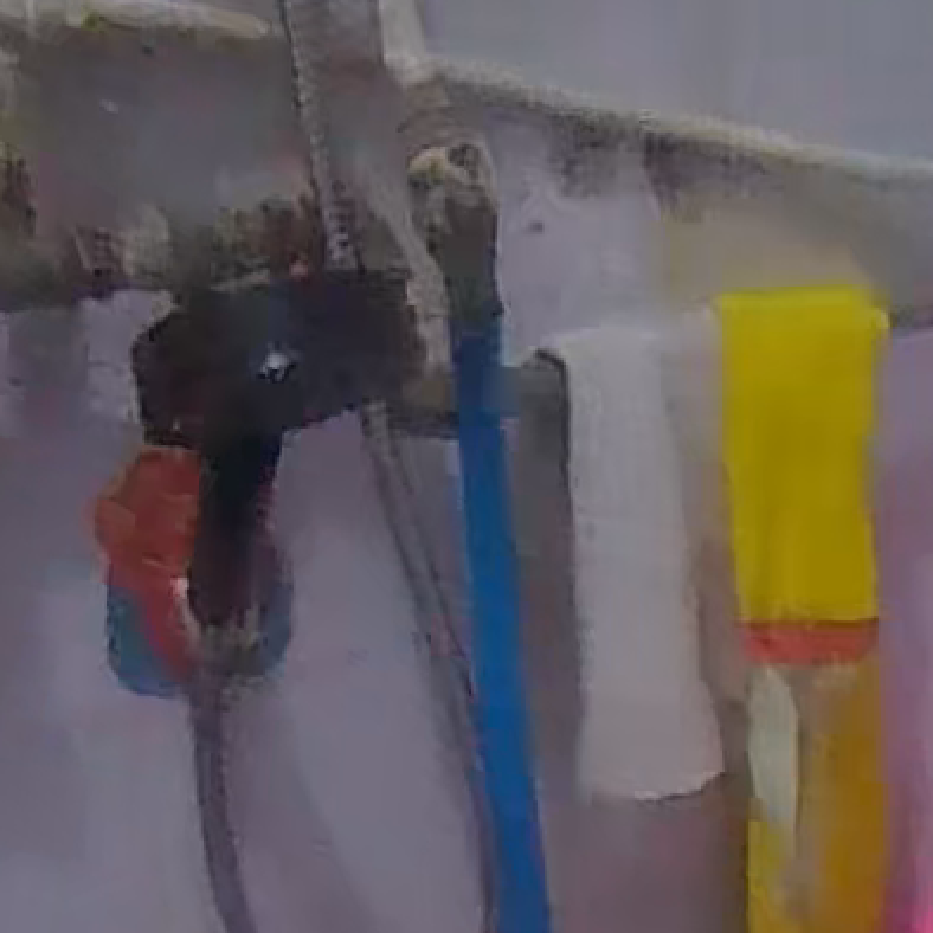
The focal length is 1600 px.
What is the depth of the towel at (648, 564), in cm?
66.8
